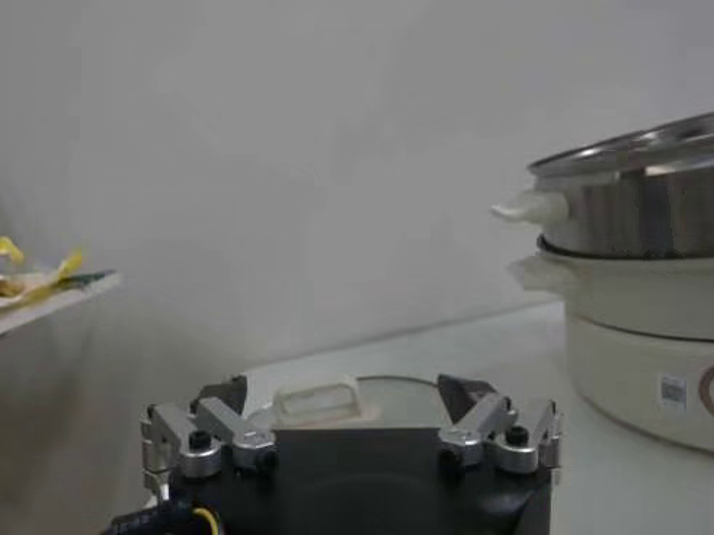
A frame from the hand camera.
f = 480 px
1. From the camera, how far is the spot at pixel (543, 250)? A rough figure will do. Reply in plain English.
Measured from the camera, the spot at pixel (543, 250) is 0.43 m away.
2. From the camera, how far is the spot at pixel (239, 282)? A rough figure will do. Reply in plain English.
Measured from the camera, the spot at pixel (239, 282) is 0.76 m away.
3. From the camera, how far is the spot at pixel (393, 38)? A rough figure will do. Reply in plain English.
Measured from the camera, the spot at pixel (393, 38) is 0.67 m away.
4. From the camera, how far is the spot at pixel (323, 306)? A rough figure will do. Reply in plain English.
Measured from the camera, the spot at pixel (323, 306) is 0.76 m away.
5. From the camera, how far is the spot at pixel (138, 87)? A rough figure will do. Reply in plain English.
Measured from the camera, the spot at pixel (138, 87) is 0.71 m away.
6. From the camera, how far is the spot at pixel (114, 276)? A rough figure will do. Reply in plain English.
Measured from the camera, the spot at pixel (114, 276) is 0.63 m away.
